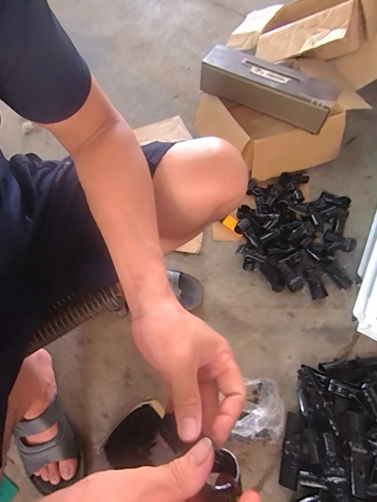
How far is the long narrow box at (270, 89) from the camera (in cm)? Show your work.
Edges: (201, 63), (330, 113)
True size ≈ 39.0 cm
Size in the image = √((330 − 201)² + (113 − 63)²) = 138 px
Focal length ≈ 280 px
Distance from the camera = focal length × true size / size in the image = 280 × 39.0 / 138 = 79.1 cm
